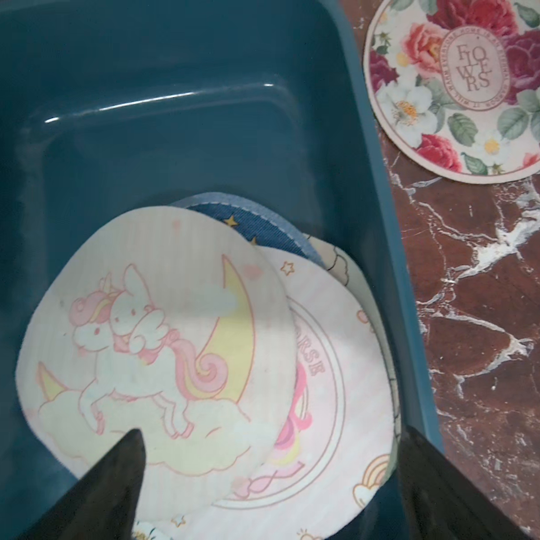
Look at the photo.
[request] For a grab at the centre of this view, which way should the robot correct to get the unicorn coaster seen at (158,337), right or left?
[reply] left
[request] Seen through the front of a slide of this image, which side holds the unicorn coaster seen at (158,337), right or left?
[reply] left
